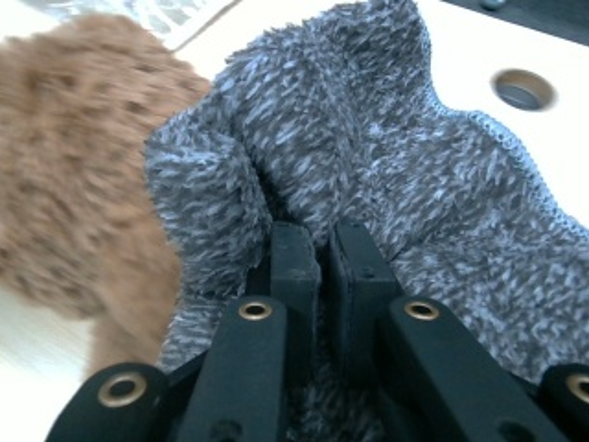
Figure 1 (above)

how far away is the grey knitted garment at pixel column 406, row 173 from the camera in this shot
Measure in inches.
5.0 inches

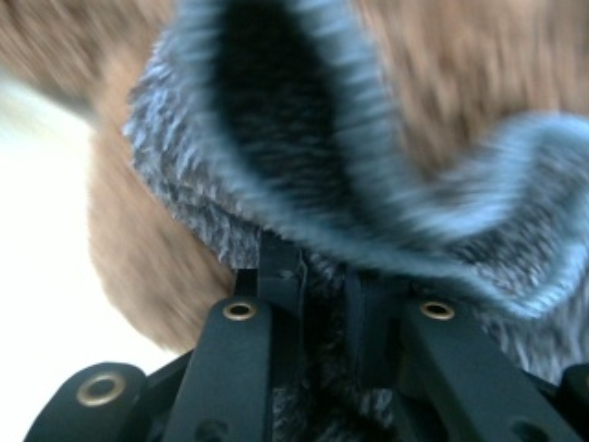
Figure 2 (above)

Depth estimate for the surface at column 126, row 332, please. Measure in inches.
5.9 inches

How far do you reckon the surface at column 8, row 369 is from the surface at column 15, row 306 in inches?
0.9 inches

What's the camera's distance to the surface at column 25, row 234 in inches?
6.5 inches

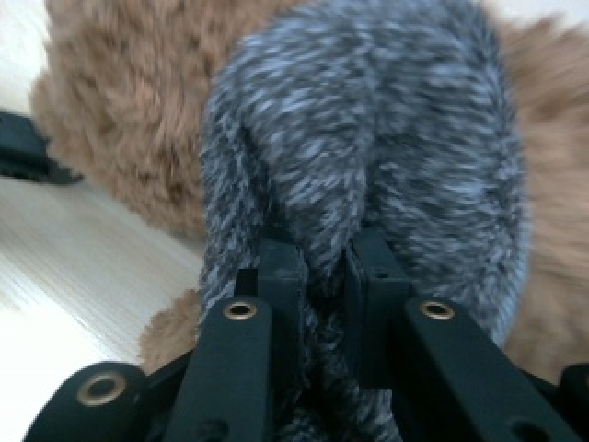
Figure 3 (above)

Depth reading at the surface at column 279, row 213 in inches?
3.7 inches

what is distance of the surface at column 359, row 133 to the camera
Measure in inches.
3.5 inches

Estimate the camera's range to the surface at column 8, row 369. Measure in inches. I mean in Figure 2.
5.6 inches

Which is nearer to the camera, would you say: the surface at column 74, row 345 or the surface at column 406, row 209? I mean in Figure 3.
The surface at column 406, row 209

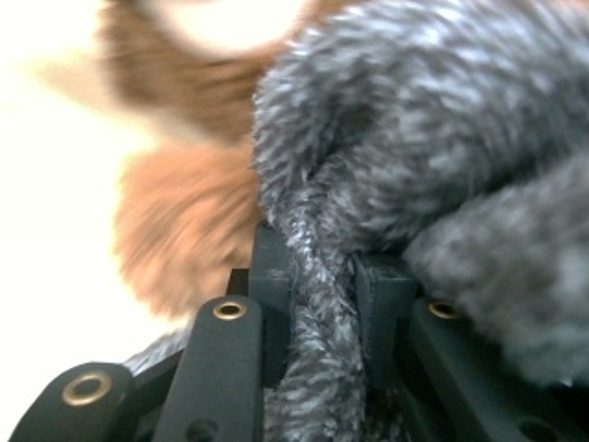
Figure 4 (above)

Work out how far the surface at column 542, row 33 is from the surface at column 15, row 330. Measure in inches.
6.6 inches

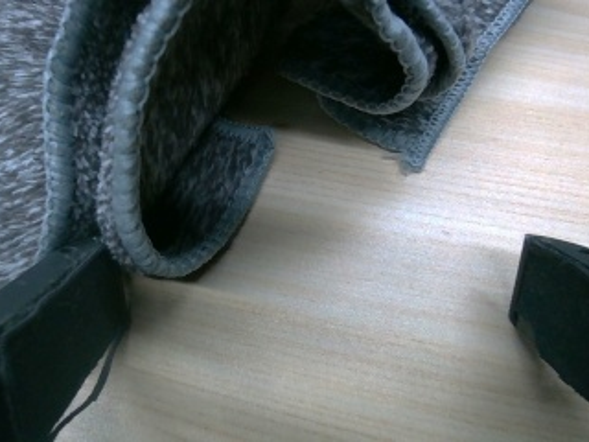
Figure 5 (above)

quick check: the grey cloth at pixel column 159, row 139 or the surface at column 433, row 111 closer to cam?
The grey cloth at pixel column 159, row 139

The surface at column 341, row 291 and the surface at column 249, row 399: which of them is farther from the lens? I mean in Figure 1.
The surface at column 341, row 291

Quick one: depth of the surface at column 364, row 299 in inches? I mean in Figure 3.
3.0 inches

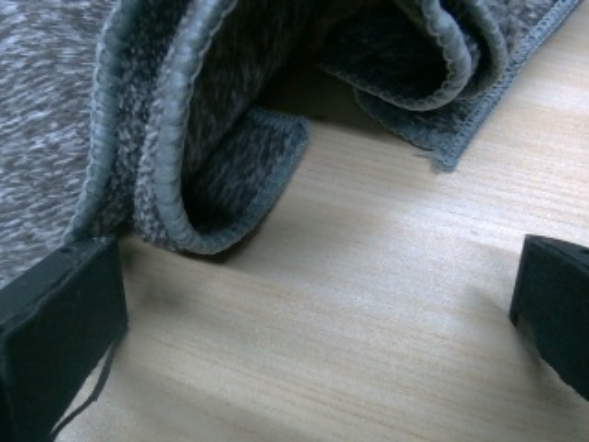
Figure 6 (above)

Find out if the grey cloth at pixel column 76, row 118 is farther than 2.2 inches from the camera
Yes

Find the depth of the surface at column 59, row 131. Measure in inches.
4.0 inches

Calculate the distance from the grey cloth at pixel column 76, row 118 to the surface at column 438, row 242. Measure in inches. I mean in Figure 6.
4.0 inches

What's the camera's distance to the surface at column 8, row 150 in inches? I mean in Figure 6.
4.0 inches

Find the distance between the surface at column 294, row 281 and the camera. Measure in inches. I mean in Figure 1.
3.1 inches

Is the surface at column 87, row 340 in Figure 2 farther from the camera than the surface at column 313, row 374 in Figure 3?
Yes

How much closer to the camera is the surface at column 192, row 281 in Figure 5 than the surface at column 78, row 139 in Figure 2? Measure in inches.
3.3 inches

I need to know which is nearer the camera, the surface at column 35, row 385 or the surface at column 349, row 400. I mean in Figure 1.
The surface at column 349, row 400

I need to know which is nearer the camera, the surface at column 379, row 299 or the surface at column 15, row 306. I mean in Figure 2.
The surface at column 379, row 299

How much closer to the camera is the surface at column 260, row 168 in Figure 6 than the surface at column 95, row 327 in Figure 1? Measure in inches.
4.2 inches

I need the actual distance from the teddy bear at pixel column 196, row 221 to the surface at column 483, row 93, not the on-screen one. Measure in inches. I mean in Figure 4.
3.8 inches

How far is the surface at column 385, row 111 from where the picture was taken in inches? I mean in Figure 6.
4.9 inches

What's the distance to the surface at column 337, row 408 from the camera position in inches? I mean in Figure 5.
3.5 inches

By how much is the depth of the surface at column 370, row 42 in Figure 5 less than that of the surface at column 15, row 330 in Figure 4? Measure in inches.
1.1 inches

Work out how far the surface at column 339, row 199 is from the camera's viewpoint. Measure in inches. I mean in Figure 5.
4.5 inches

